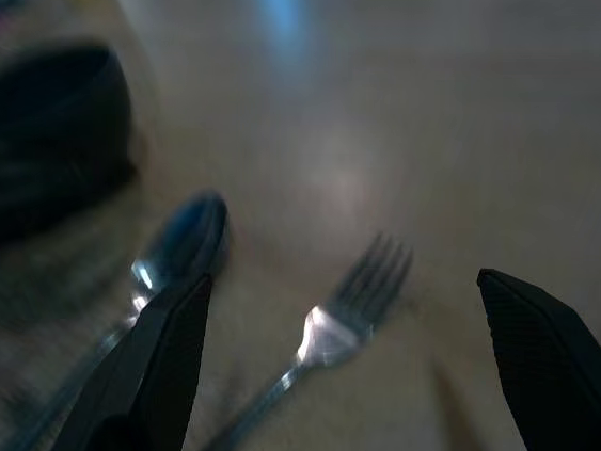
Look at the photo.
Depth-wise, the spot at <519, 315> or the spot at <214, 205>: which comes first? Tell me briefly.
Closer: the spot at <519, 315>
Work out how far the spot at <317, 146> is from the camera's viewpoint. I need it in meters. Tell me briefly.
Looks like 0.258 meters.
how far away is the spot at <357, 55> from the spot at <317, 146>
I need it in meters. Tell me briefly.
About 0.101 meters.
does the spot at <333, 326> exceed 0.1 meters in distance from the camera
Yes
